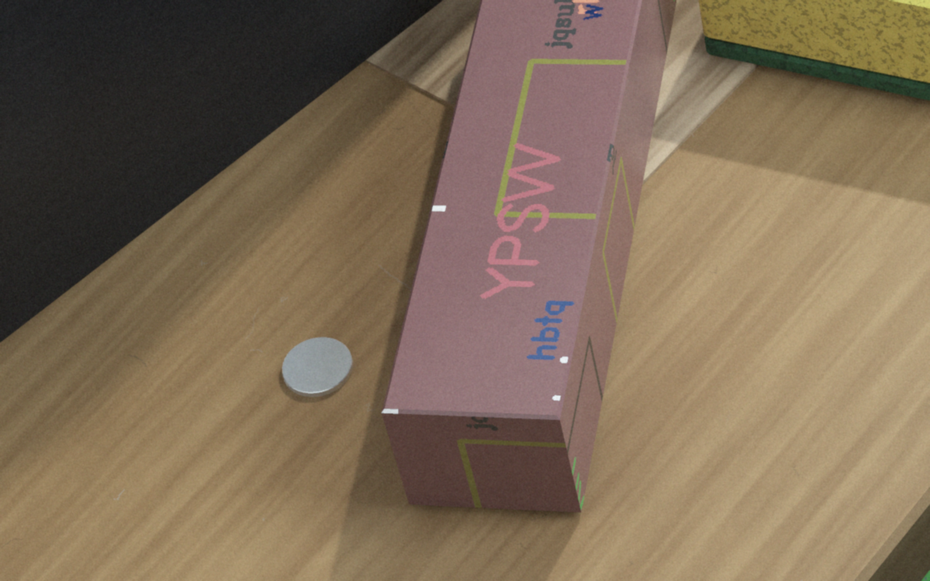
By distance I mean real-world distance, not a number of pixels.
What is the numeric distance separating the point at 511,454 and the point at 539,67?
0.12 meters

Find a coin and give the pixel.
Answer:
(317, 367)

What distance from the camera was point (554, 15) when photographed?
835mm

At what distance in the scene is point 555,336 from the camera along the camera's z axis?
0.76m

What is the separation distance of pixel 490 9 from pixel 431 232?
7.9 cm

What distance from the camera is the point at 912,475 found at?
30.30 inches

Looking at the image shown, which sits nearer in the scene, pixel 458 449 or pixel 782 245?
pixel 458 449

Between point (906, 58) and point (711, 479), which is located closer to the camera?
point (711, 479)

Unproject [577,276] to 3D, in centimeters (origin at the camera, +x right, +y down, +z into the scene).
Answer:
(2.8, -0.3, 77.5)

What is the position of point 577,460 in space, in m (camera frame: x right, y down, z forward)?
(0.028, 0.041, 0.771)

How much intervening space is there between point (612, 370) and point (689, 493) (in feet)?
0.15

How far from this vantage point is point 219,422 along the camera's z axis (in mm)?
817

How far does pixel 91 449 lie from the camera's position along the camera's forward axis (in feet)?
2.68

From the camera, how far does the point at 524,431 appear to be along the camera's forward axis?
75.4cm

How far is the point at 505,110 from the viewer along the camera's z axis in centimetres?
81.6

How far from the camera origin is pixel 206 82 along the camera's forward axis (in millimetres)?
850
